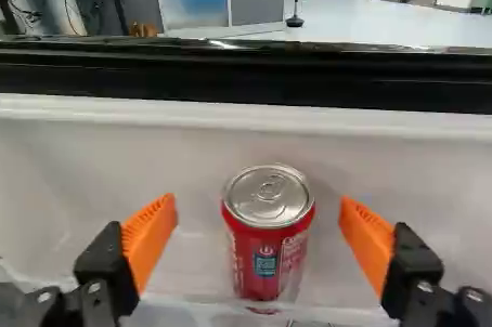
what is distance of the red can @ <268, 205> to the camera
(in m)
The red can @ <268, 205> sits about 0.149 metres away.
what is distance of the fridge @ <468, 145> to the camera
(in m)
The fridge @ <468, 145> sits about 0.152 metres away.
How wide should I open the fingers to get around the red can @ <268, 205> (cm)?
It measures about 4.4 centimetres.
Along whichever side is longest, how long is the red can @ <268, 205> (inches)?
About 3.6 inches.
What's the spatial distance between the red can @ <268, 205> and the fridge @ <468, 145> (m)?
Around 0.123 metres, point to point.
